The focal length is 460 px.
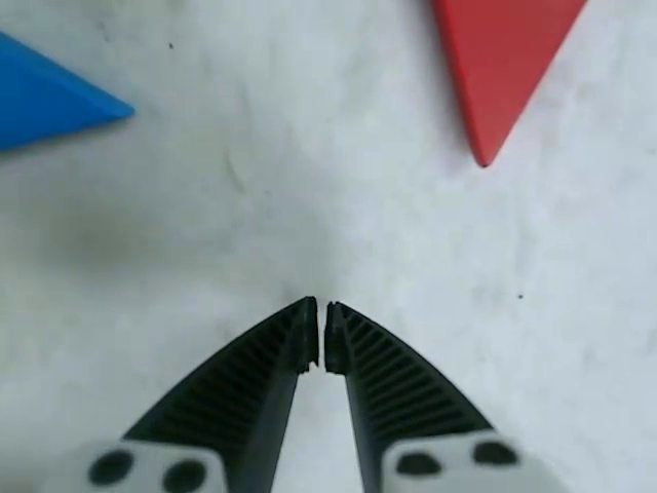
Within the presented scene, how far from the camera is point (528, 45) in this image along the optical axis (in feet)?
0.33

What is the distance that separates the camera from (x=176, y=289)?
0.14 meters

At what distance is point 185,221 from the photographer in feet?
0.43

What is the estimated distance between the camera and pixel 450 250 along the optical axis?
0.425 feet

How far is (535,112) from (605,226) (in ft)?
0.12

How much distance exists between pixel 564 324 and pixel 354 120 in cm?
8.5

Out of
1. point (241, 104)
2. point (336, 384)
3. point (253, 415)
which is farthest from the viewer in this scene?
point (336, 384)

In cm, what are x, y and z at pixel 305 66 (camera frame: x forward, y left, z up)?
(11.2, 0.4, 4.2)

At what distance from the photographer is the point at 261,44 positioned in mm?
111

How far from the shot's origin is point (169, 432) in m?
0.08

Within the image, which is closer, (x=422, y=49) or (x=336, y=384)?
(x=422, y=49)

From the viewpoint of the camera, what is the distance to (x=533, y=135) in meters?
0.12

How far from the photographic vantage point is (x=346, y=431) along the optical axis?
6.43 inches

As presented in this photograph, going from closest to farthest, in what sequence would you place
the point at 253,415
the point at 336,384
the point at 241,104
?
the point at 253,415 < the point at 241,104 < the point at 336,384

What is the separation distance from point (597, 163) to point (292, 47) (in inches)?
3.18

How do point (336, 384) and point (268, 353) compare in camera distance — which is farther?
point (336, 384)

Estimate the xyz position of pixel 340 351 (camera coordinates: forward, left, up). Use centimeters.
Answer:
(11.1, -0.4, -2.7)

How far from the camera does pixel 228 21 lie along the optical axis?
10.9cm

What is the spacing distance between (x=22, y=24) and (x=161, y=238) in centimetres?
6.1

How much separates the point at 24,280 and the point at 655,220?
0.18 meters

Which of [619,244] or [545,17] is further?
[619,244]

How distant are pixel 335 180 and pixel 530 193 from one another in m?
0.05

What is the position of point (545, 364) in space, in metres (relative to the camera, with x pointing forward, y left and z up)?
(0.145, -0.069, -0.039)
